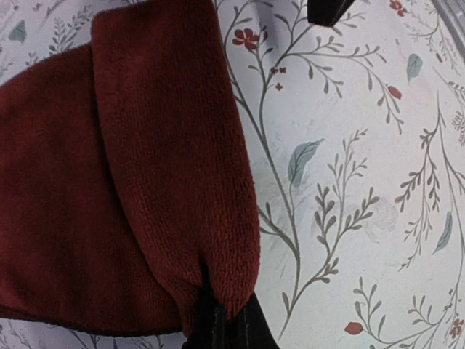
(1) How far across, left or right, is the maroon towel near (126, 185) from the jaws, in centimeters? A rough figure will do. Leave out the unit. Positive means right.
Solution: -4
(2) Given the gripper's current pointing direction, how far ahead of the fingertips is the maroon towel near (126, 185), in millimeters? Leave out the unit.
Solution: 16
